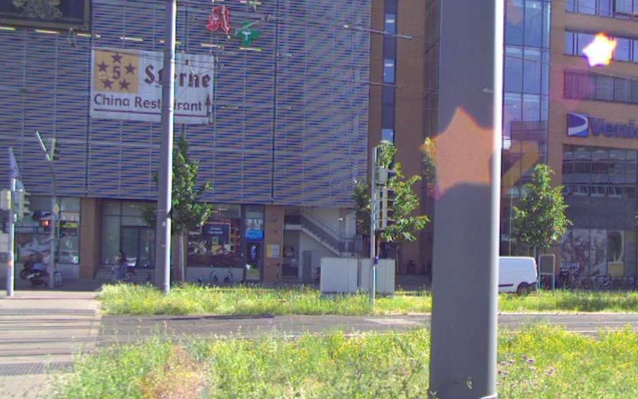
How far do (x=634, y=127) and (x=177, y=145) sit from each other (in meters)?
34.8

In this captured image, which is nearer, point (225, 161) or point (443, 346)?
point (443, 346)

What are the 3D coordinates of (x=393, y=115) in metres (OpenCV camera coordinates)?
(5.42, -5.76, 49.22)

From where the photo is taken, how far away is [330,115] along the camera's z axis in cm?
4249

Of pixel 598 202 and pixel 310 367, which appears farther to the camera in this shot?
pixel 598 202

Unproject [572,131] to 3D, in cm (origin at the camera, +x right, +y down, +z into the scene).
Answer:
(1931, -496, 5124)

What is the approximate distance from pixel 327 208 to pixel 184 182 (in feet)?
41.8

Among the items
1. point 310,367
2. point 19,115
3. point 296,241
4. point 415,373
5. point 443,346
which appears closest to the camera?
point 443,346

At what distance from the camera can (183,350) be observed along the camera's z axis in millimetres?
7613

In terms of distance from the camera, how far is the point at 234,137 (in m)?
41.5

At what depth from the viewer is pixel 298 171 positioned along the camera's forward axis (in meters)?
41.8

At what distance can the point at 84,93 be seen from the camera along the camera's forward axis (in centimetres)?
4077

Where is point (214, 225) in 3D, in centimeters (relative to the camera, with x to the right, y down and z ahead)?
(-628, 155, 4161)

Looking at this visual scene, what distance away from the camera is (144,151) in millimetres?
40748

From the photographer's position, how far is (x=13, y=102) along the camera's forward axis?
40.4 metres

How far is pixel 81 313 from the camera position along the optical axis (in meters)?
15.1

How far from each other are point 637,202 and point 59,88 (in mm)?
41771

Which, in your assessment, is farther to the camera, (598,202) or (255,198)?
(598,202)

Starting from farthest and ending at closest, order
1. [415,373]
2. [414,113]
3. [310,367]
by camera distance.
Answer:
[414,113], [310,367], [415,373]

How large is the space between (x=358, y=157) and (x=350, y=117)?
3.45 m

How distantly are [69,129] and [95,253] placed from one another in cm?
719

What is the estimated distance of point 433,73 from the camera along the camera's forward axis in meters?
4.54

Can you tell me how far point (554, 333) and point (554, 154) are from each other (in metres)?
42.5
